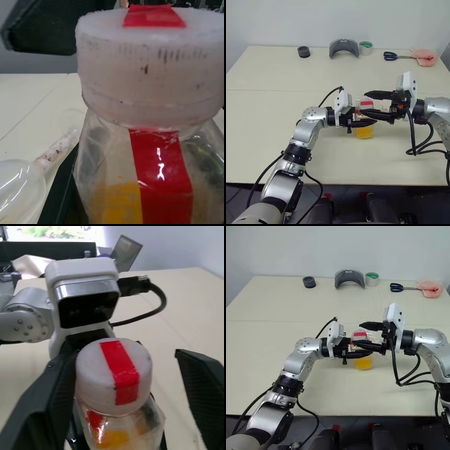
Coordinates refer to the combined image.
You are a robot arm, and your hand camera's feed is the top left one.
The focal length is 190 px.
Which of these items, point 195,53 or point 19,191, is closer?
point 195,53

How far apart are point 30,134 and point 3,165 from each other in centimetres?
15.3

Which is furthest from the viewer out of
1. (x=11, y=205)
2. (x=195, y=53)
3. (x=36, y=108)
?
(x=36, y=108)

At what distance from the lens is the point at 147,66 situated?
0.060 metres

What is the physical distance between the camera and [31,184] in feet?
0.660

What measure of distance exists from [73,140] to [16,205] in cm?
10.9

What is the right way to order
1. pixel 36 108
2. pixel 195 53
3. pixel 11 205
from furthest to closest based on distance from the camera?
1. pixel 36 108
2. pixel 11 205
3. pixel 195 53

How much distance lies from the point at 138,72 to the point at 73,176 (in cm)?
4.3

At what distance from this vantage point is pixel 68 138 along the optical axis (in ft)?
0.875

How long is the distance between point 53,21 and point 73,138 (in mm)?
229

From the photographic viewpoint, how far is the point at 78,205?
63 mm

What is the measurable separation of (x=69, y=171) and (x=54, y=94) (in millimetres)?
447

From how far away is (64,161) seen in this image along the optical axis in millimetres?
73

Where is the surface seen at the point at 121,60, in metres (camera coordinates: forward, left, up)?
(0.061, -0.003, 0.017)

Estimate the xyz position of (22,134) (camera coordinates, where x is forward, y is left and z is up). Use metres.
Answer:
(0.340, 0.161, -0.041)

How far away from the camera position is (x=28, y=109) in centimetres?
42.6

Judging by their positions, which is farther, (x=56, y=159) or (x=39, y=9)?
(x=56, y=159)

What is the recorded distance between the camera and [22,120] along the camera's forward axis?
386 mm

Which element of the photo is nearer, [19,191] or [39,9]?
[39,9]

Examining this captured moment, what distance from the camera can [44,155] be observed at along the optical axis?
222 millimetres

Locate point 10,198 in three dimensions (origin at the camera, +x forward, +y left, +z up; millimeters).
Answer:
(188, 101, -87)

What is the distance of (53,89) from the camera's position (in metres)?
0.522

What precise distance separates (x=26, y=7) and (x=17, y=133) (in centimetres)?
33.1
